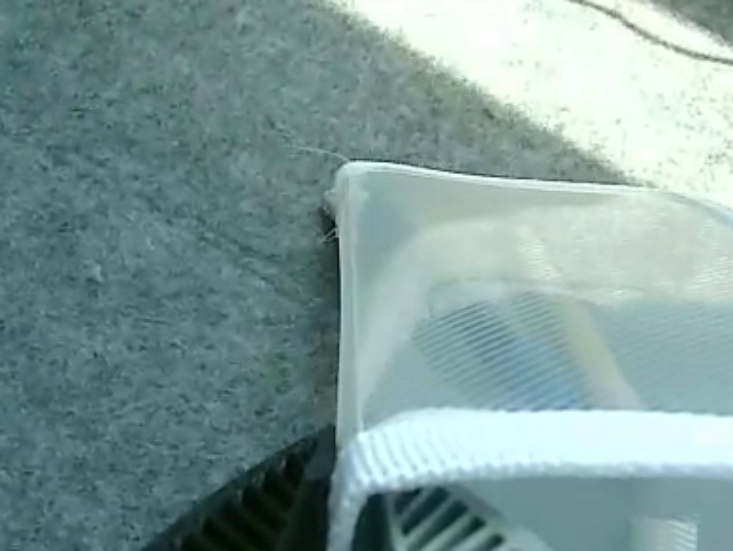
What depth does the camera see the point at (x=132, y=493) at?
27.0 cm.
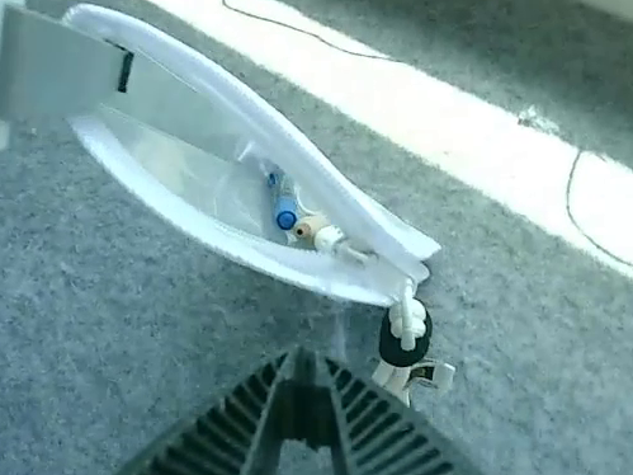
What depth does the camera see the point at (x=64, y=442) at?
31.1 cm.
